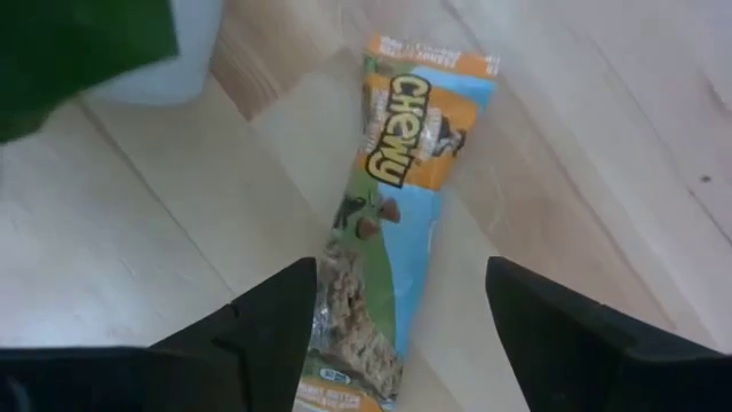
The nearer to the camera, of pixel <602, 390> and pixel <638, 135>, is pixel <602, 390>.
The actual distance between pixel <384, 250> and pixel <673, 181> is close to 4 in.
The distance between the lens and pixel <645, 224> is 5 in.
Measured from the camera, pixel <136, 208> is 5 in away.
